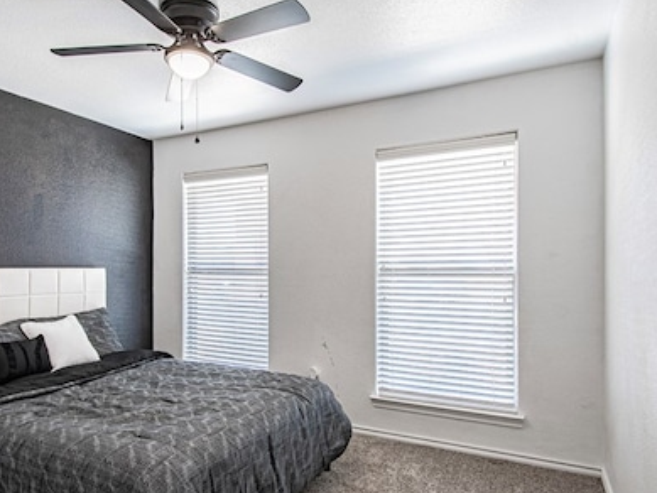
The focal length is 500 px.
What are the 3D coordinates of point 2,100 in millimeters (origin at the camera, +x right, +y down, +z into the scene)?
(-2339, -1050, 3415)

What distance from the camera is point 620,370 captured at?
2607mm

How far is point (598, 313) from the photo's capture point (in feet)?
10.9

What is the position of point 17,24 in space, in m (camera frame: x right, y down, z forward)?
(-1.62, -1.16, 2.52)

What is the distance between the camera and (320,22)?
2.71 m

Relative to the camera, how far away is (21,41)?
106 inches

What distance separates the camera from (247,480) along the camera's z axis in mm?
2080

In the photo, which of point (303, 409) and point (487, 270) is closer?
point (303, 409)

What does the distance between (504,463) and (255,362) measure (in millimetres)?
2047

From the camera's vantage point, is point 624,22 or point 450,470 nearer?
point 624,22

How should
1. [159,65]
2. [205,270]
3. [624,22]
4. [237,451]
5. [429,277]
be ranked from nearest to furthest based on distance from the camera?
[237,451] → [624,22] → [159,65] → [429,277] → [205,270]

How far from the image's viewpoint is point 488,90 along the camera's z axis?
3.61m

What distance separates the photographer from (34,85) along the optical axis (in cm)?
335

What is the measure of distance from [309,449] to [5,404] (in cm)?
155

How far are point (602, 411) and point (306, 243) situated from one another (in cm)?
228

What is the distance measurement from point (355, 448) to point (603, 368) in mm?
1632

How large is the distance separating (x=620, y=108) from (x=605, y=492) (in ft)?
6.75

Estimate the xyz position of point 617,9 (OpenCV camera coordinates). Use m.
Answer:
(1.38, -1.14, 2.73)

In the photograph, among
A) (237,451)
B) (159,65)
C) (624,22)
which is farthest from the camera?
(159,65)

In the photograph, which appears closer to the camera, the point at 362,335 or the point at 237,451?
the point at 237,451

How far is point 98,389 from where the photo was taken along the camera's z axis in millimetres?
2649

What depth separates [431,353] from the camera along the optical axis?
3690 mm

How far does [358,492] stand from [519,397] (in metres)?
1.30
